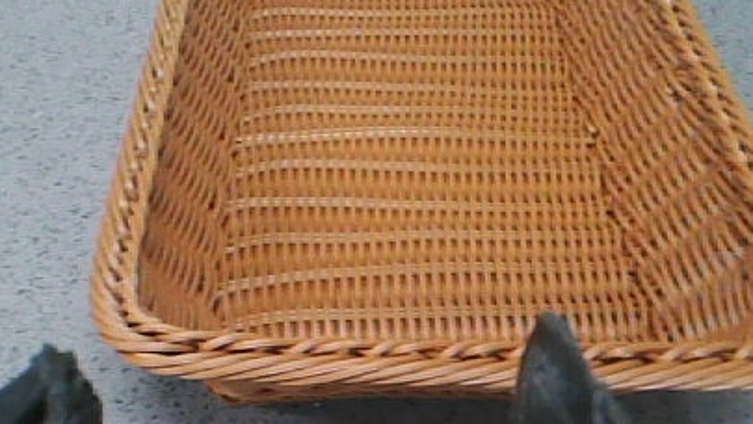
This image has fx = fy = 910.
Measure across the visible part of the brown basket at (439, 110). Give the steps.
Actual size ≈ 24.1 cm
Edges: (124, 137), (747, 121)
Apparent size = √((747 - 124)² + (137 - 121)²) = 623 px
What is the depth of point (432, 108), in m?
0.443
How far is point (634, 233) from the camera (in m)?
0.379
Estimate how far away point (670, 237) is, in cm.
36.2
